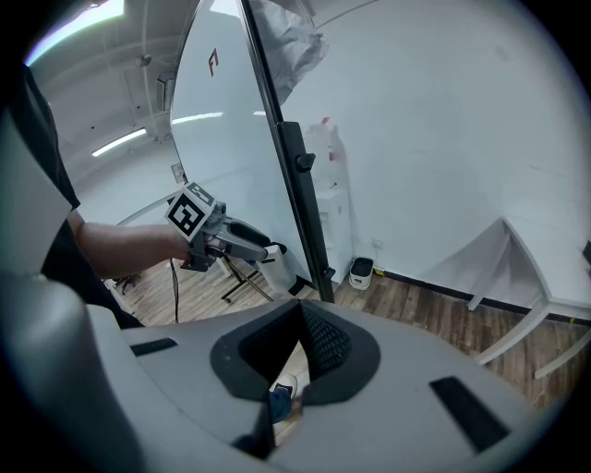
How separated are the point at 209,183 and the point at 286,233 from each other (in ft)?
1.55

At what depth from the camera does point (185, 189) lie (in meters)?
0.18

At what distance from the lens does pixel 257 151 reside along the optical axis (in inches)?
8.75

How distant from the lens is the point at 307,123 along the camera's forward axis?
0.93 meters

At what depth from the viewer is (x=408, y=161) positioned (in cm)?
67.0

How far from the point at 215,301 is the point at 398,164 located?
218.7 cm

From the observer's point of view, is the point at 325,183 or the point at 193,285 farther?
the point at 193,285

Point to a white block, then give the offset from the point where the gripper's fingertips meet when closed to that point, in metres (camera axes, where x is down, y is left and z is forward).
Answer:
(274,252), offset (-0.012, 0.043, 0.179)

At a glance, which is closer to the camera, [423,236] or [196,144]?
[196,144]

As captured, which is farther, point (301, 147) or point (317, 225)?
point (317, 225)

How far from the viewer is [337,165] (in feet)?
3.28

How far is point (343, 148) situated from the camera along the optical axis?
2.945 feet

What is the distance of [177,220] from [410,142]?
42.92 inches

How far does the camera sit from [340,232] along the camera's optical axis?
111.3 cm

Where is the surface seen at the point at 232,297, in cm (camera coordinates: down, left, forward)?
(75.1, 76.9, 143.8)

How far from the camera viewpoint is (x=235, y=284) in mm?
1622

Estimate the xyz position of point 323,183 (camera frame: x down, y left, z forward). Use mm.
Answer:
(-376, -188, 1011)

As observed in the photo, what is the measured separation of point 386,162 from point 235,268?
5.033 feet
